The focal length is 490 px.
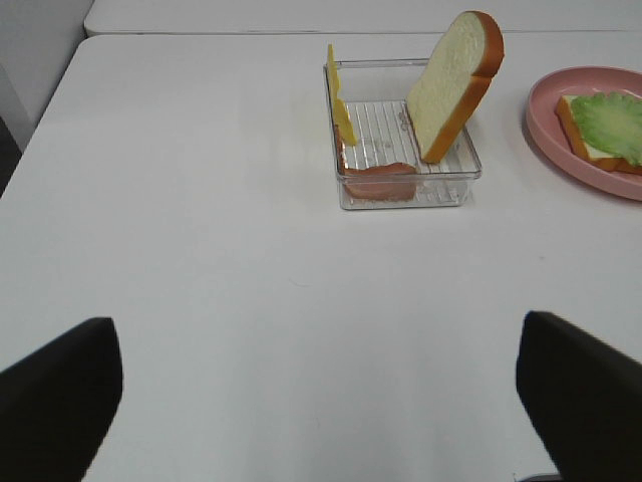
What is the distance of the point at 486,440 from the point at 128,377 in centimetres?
25.6

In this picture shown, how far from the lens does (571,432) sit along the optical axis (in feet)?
0.329

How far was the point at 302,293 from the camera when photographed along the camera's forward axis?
1.360 ft

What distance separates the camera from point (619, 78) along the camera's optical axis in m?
0.593

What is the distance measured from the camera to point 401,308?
40.7 cm

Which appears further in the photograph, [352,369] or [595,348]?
[352,369]

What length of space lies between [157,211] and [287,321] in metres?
0.172

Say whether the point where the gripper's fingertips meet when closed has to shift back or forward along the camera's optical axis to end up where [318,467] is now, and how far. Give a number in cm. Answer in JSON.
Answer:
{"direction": "forward", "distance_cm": 20.6}

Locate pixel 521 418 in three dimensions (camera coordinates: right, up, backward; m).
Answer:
(0.142, -0.140, -0.351)

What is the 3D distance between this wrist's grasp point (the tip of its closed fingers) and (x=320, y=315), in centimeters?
28.5

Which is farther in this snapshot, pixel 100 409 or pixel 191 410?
pixel 191 410

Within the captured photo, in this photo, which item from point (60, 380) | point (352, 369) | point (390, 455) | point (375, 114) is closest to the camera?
point (60, 380)

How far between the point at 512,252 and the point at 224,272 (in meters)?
0.257

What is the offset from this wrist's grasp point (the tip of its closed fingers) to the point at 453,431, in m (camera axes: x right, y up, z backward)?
(0.093, -0.115, -0.224)

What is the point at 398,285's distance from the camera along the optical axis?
422 millimetres

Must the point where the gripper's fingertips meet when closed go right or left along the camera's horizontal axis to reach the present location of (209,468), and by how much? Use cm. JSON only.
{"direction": "left", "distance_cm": 7.2}

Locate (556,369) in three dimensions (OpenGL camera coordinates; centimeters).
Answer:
(5.0, -3.1, -10.5)

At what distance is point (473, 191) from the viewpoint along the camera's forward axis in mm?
498

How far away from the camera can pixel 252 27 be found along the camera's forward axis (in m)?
0.695

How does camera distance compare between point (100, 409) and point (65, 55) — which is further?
point (65, 55)

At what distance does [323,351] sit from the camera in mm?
381

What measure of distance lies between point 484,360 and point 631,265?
6.93 inches

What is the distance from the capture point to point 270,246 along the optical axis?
446 mm

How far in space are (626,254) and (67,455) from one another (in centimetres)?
48.0

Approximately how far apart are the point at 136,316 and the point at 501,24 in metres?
0.627

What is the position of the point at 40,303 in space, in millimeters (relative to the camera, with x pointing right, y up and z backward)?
(-225, -68, -403)

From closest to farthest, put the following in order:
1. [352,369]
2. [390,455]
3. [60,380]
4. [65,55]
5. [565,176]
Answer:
[60,380] < [390,455] < [352,369] < [565,176] < [65,55]
